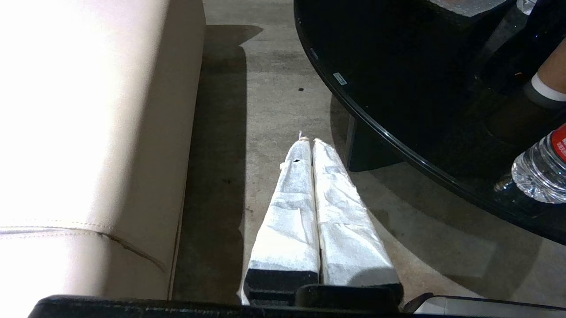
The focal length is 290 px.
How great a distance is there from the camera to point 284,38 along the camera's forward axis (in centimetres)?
114.0

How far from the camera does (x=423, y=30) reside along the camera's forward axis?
491mm

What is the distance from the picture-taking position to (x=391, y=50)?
1.504 feet

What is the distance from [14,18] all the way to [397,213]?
873 millimetres

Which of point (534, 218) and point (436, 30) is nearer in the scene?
point (534, 218)

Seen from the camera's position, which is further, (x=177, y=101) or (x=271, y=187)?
(x=271, y=187)

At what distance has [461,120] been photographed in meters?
0.383

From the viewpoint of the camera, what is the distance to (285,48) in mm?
1107

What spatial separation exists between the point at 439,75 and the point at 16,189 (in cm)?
56.8

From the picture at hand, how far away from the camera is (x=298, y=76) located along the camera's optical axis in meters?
1.030

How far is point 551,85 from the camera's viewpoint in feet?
1.296

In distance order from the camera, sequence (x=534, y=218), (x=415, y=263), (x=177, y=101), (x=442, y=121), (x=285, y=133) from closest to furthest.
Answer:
(x=534, y=218) → (x=442, y=121) → (x=177, y=101) → (x=415, y=263) → (x=285, y=133)

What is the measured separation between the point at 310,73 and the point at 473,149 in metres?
0.761

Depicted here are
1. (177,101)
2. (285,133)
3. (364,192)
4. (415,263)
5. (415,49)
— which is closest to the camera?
(415,49)

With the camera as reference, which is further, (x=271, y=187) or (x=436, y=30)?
(x=271, y=187)

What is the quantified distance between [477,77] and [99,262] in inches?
21.85

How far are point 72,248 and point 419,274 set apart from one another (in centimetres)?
69.3

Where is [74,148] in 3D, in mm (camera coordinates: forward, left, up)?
(346, 251, 19)

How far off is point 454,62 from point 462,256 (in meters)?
0.503

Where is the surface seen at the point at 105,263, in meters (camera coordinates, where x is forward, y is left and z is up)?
(0.299, 0.185, -0.105)

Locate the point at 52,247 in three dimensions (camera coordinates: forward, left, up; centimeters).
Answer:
(29.0, 23.4, -8.6)

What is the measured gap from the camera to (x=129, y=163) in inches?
14.15

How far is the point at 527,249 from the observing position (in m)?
0.722
